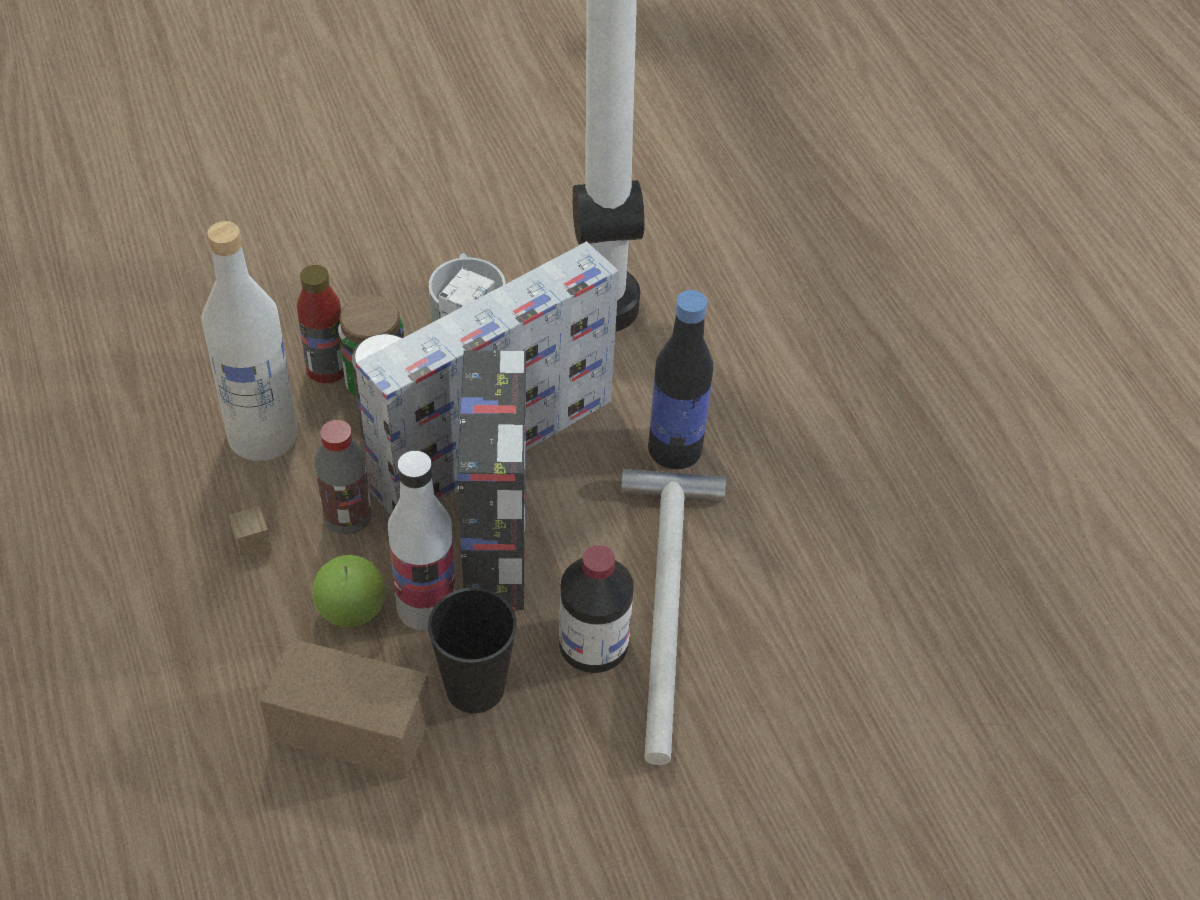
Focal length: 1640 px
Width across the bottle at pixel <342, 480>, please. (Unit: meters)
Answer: 0.05
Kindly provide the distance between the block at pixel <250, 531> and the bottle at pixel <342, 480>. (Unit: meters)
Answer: 0.12
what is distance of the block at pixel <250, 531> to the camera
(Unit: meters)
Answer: 1.67
